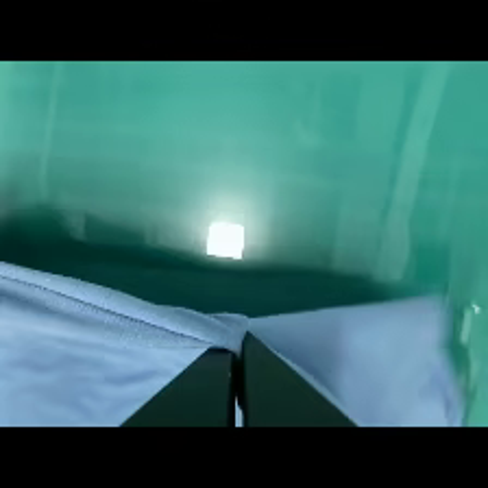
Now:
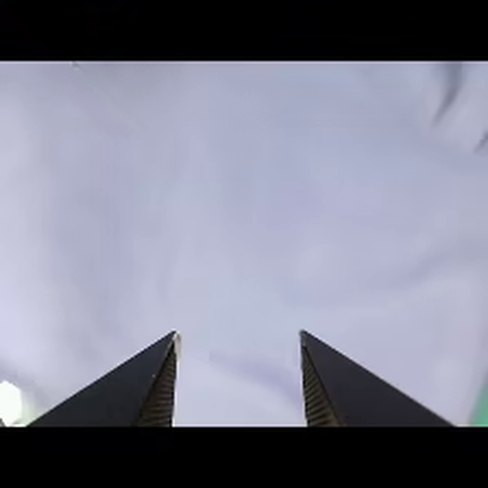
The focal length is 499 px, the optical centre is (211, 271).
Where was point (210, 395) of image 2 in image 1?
out of view
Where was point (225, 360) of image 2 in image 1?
out of view
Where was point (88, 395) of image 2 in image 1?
on the gripper
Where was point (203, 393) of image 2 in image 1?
out of view
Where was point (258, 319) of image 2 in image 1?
out of view
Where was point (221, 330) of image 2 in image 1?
out of view
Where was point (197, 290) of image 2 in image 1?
out of view
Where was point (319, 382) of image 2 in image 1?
on the gripper
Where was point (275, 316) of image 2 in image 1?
out of view
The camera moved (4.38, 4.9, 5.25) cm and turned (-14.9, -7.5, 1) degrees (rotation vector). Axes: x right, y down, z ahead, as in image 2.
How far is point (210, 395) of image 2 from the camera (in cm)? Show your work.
In image 1: out of view, so can't triangulate
Depth by eye ≈ 38.4 cm
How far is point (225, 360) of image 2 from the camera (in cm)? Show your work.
In image 1: out of view, so can't triangulate
Depth by eye ≈ 36.9 cm
